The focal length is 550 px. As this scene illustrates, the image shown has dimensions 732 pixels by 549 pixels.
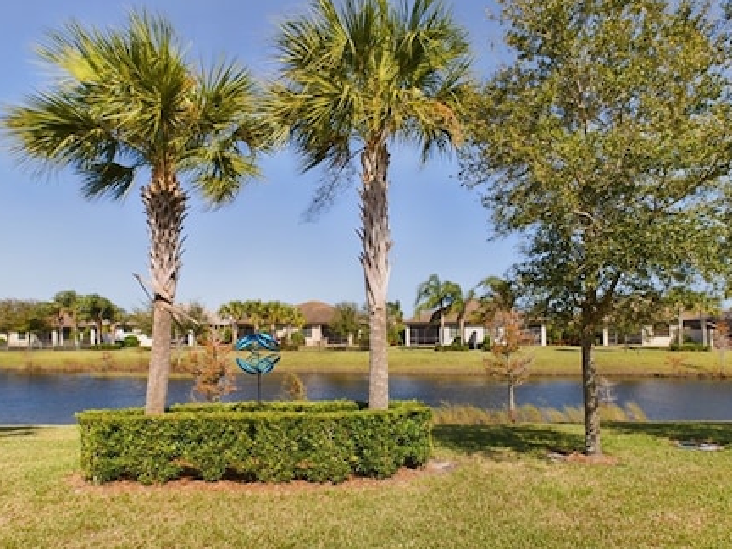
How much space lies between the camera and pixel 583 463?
8.69m

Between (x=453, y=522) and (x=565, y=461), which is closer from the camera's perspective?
(x=453, y=522)

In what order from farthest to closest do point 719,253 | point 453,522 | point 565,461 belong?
point 565,461 → point 719,253 → point 453,522

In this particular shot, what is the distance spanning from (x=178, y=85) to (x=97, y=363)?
4182 centimetres

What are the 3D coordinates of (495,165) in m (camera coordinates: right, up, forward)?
(2.05, 1.71, 8.71)

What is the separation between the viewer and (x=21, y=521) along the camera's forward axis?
614 centimetres

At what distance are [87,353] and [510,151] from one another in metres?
53.4

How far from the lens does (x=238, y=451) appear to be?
7.40m

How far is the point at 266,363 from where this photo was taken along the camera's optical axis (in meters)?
11.4

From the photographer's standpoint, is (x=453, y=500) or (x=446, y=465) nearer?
(x=453, y=500)

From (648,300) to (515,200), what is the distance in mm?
2743

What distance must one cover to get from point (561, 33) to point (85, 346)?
73.3m

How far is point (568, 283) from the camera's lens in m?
8.16

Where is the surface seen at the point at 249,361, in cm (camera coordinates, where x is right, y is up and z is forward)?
(-239, -182, 1152)

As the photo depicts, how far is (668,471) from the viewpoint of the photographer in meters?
8.06

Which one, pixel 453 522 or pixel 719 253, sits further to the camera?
pixel 719 253

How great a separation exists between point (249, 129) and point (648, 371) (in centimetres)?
3697

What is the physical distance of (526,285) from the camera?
28.9 feet

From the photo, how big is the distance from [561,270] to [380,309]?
2.83m

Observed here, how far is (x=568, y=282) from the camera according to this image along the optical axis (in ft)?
26.5

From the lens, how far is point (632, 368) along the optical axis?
39.1 metres

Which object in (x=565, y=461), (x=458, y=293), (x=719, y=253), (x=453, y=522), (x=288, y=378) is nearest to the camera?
(x=453, y=522)

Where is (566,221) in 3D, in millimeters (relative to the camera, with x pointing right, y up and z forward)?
(2846, 748, 7760)
